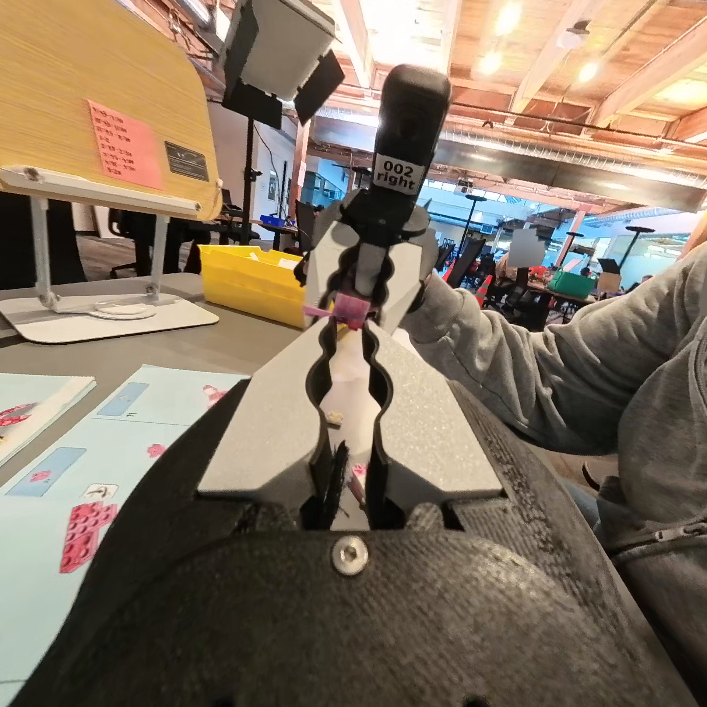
pixel x=350, y=280 to the white stand at x=96, y=193 straight line = 31.8 cm.
distance from camera to the white stand at x=96, y=193 = 33.6 cm.
Distance (pixel x=337, y=72, pixel x=680, y=367) = 93.5 cm.
pixel x=149, y=157 ↔ pixel x=387, y=4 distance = 516.2 cm.
depth to pixel x=467, y=256 = 221.5 cm.
